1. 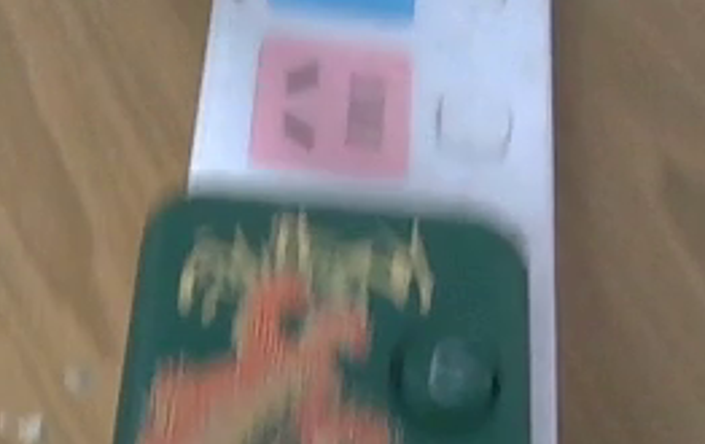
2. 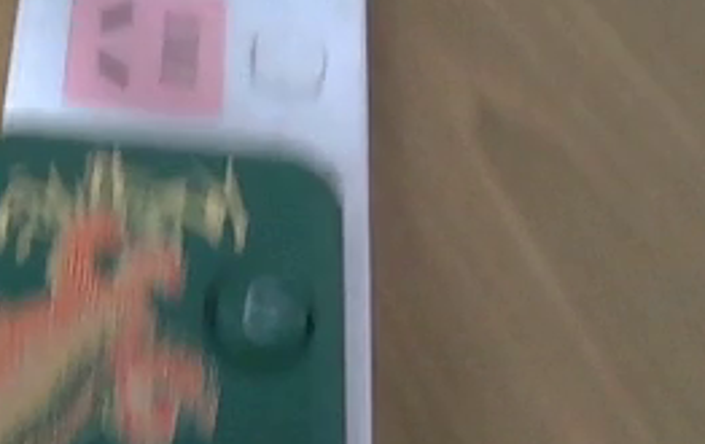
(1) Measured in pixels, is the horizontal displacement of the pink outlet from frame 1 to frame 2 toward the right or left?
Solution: Left
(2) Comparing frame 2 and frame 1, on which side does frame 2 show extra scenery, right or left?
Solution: Right
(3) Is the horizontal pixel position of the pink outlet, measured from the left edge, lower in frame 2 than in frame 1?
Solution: Yes
